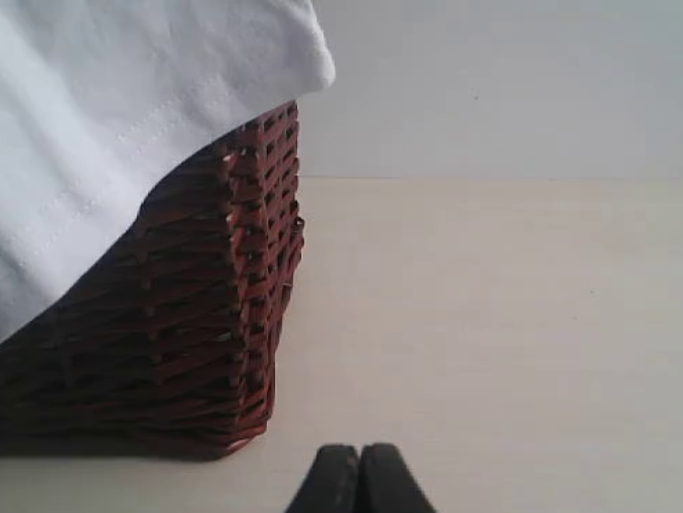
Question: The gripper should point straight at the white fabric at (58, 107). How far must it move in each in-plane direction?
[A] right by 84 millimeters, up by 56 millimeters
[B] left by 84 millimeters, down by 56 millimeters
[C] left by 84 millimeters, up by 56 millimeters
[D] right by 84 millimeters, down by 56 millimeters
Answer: C

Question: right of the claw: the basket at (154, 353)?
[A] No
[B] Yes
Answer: A

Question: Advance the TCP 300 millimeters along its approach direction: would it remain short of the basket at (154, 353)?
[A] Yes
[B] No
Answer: B

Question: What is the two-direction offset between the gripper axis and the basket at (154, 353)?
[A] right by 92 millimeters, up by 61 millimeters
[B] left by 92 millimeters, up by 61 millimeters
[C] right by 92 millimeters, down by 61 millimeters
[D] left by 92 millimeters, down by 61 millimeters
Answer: D

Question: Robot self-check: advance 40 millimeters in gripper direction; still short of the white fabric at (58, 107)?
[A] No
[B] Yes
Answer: B

